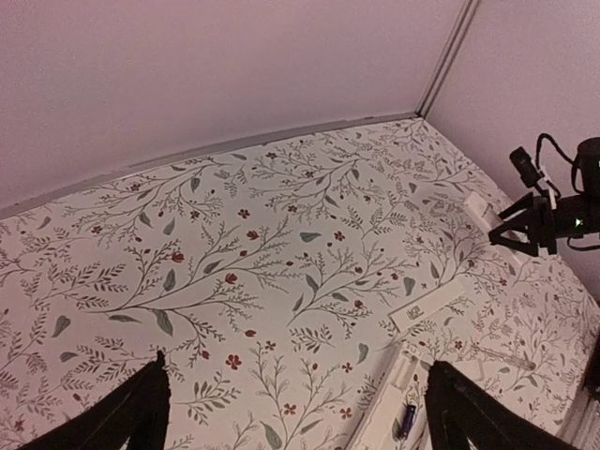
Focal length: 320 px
<question>If you stretched a string from the black battery at (407, 422) straight to point (112, 239), how long would it be?
1. 771 millimeters
2. 431 millimeters</question>
<answer>2.</answer>
<question>From the viewpoint of this shot, is point (78, 309) under 500 millimeters away?
1. Yes
2. No</question>
<answer>1.</answer>
<question>So how far away from us is the black battery at (407, 422) in this picture?
1. 453 millimeters
2. 197 millimeters
3. 299 millimeters</question>
<answer>3.</answer>
<question>How distant is point (473, 246) from point (78, 309)?
1. 342 millimeters
2. 618 millimeters</question>
<answer>2.</answer>
<question>What's the depth of point (256, 315) in this frame?
1. 183 millimeters
2. 360 millimeters</question>
<answer>2.</answer>
<question>What's the distance from my viewpoint to point (106, 133)?
1. 411 millimeters
2. 235 millimeters</question>
<answer>1.</answer>
<question>Who's farther from the camera here, point (300, 170) or point (112, 239)?
1. point (300, 170)
2. point (112, 239)</question>
<answer>1.</answer>
